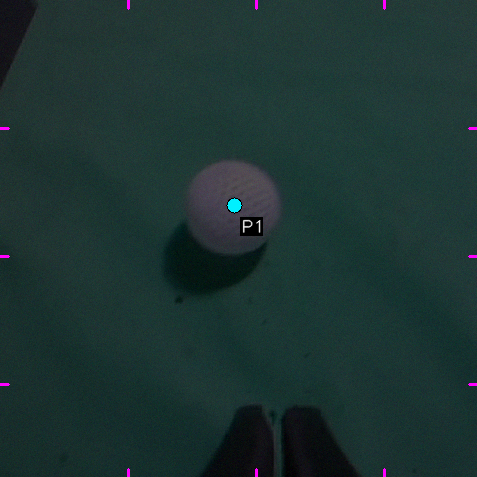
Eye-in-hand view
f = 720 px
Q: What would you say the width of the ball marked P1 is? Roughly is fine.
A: Probably around 39 mm.
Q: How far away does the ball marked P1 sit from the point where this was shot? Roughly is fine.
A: The ball marked P1 sits about 287 mm away.
